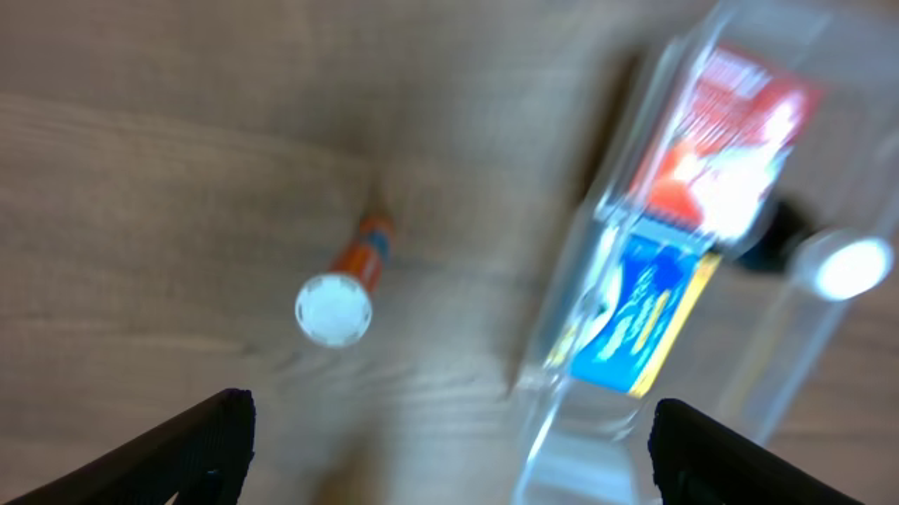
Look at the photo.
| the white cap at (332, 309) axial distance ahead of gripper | 10 cm |
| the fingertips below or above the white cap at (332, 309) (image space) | below |
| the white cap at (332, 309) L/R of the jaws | left |
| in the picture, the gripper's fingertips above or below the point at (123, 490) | above |
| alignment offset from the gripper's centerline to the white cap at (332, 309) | 5 cm left, then 4 cm down |
